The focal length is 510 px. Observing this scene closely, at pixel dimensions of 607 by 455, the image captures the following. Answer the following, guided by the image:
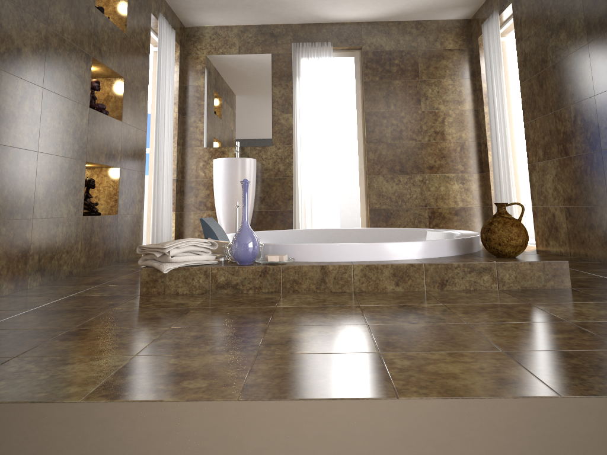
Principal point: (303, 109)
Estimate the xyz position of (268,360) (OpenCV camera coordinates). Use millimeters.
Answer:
(-92, 656, 1339)

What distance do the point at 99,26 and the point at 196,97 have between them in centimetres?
230

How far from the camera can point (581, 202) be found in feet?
11.7

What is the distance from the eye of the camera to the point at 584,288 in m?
2.34

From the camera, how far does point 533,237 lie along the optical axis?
5152 millimetres

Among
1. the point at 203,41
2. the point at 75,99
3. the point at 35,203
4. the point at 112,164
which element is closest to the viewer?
the point at 35,203

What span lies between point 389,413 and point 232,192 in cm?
434

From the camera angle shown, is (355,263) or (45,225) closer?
(355,263)

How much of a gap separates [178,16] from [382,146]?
8.84 feet

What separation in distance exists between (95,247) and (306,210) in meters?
2.54

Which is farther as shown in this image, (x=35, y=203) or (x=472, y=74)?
(x=472, y=74)

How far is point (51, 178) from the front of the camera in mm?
2922

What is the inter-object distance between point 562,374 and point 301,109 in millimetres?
4654

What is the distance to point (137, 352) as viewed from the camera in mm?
1440

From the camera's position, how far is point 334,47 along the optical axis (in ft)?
19.5

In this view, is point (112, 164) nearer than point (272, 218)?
Yes

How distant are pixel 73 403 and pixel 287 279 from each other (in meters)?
1.39

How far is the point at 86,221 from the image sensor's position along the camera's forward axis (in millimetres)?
3353

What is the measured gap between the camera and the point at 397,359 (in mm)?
1329

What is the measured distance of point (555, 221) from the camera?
394 cm

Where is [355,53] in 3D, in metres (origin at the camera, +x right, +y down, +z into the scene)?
(0.62, -0.66, 6.01)

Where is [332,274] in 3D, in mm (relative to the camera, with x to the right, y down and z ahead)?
(137, 771, 2395)

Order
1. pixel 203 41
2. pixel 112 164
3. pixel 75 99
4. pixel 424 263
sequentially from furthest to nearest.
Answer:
pixel 203 41 → pixel 112 164 → pixel 75 99 → pixel 424 263
